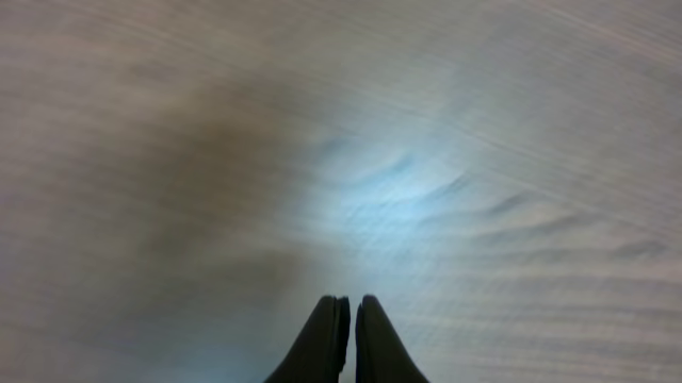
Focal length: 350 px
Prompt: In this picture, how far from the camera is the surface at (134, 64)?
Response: 5.7 in.

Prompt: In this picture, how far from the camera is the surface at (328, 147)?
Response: 6.2 in.

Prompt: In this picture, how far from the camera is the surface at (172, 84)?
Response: 5.8 in.

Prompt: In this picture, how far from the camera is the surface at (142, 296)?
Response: 5.7 in.

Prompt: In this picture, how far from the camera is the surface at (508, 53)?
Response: 6.8 in.

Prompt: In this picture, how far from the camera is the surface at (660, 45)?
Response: 7.3 in.

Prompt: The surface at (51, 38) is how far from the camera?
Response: 5.6 in.

